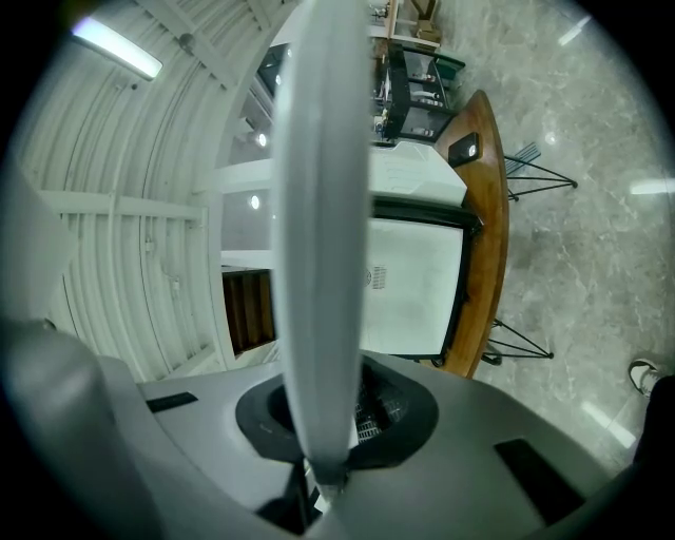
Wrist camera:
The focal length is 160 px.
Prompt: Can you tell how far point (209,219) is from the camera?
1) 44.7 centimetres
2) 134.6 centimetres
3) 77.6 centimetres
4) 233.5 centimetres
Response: 2

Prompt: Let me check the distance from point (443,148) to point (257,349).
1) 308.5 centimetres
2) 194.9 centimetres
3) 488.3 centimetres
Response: 1

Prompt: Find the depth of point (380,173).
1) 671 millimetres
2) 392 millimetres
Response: 2

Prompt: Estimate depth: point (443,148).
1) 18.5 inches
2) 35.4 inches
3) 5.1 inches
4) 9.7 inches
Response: 1

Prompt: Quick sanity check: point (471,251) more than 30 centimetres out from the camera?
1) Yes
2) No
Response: 1

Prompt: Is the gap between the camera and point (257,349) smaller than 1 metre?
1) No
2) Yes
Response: 1

